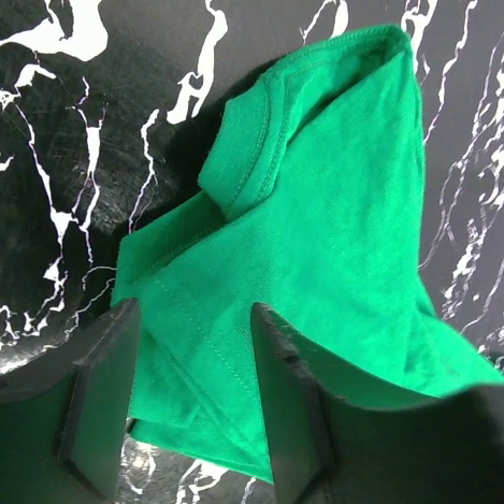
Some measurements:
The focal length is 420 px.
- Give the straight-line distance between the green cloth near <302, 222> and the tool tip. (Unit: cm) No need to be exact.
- Distance is 7 cm.
